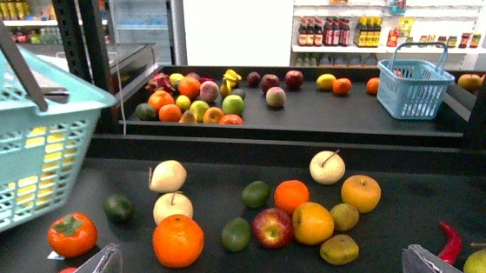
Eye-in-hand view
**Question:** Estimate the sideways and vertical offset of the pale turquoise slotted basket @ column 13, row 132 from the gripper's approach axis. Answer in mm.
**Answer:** You'd move 262 millimeters left and 82 millimeters down.

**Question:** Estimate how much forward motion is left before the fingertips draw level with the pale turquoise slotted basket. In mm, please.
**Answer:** Something like 296 millimeters.

